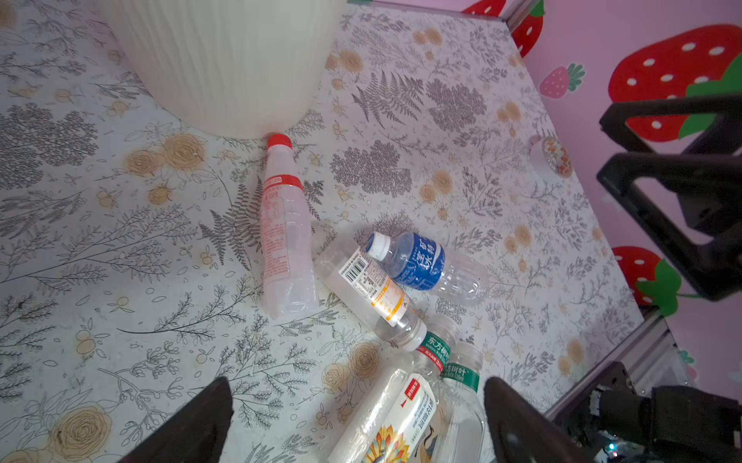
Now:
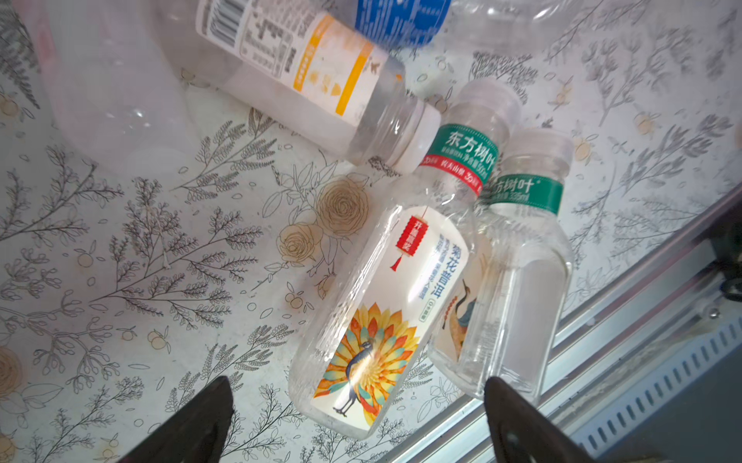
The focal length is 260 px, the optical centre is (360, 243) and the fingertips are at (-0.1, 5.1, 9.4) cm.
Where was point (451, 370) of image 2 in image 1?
out of view
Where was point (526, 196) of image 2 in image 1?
[462, 378]
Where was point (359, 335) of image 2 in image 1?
[380, 444]
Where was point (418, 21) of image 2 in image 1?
[421, 286]
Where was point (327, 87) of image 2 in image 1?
[385, 308]
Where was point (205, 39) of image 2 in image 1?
[341, 276]
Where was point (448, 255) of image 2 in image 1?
[427, 404]
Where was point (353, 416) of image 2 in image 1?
out of view
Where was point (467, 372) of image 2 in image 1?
out of view
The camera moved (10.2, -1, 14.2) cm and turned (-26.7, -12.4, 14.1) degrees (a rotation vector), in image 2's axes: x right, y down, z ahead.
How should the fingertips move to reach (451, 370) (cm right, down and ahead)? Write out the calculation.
In image 1: out of view, so can't triangulate
Estimated depth ~ 16.2 cm
Right of the camera ~ 5.7 cm
Down from the camera ~ 7.4 cm
From the fingertips = (right, down, depth) - fingertips = (5.7, 7.4, 16.2) - (-0.1, 5.1, 9.4) = (5.8, 2.3, 6.8) cm
Between the fingers? no
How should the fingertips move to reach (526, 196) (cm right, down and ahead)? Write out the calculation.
In image 1: (462, 378)
Lens distortion: small, but non-square pixels can throw off triangulation
Estimated depth ~ 16.3 cm
Right of the camera = (x - centre x) * depth / focal length = (526 - 360) * 16.3 / 260 = 10.4 cm
Down from the camera = (y - centre y) * depth / focal length = (196 - 243) * 16.3 / 260 = -2.9 cm
From the fingertips = (right, down, depth) - fingertips = (10.4, -2.9, 16.3) - (-0.1, 5.1, 9.4) = (10.5, -8.0, 6.9) cm
Between the fingers? no
